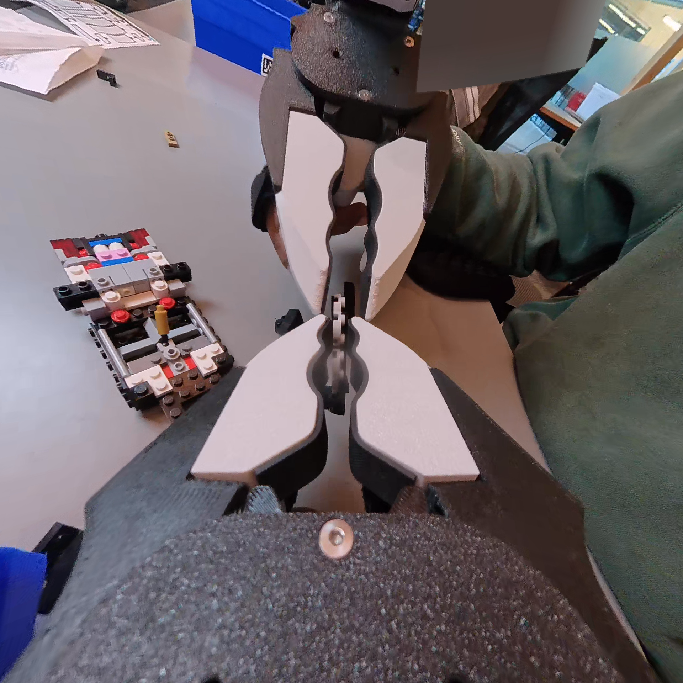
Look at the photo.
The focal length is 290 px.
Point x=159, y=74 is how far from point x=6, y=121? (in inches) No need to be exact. 8 inches
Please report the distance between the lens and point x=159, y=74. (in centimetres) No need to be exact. 36 centimetres
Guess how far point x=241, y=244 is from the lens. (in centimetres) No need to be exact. 24 centimetres
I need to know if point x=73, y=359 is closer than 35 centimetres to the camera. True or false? true
